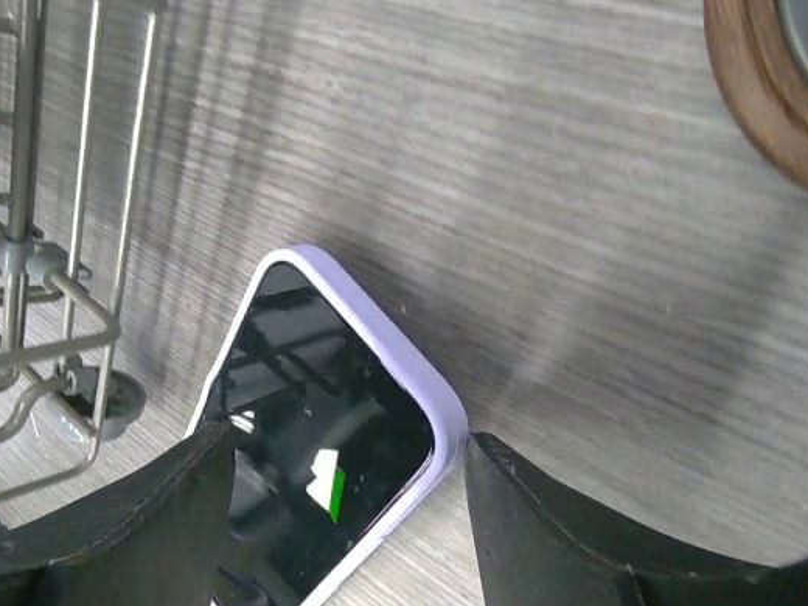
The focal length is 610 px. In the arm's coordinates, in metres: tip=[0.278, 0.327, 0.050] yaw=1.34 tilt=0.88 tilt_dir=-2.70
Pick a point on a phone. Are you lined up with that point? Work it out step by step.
Phone: at (350, 426)
Spot straight below the gripper: (385, 428)
Error right in the image ≈ -0.013 m
Error up in the image ≈ -0.002 m
Image right, in the arm's axes = (cos(yaw), sin(yaw)) = (cos(1.34), sin(1.34)) = (0.229, 0.973)
Image up, in the arm's axes = (-sin(yaw), cos(yaw)) = (-0.973, 0.229)
Move = error right × image right + error up × image up = -0.013 × (0.229, 0.973) + (-0.002) × (-0.973, 0.229) = (-0.001, -0.013) m
New position = tip + move = (0.278, 0.327) + (-0.001, -0.013) = (0.277, 0.314) m
Length of the move = √((-0.001)² + (-0.013)²) = 0.013 m
Lined up (within 0.02 m)? 0.013 < 0.02, so yes
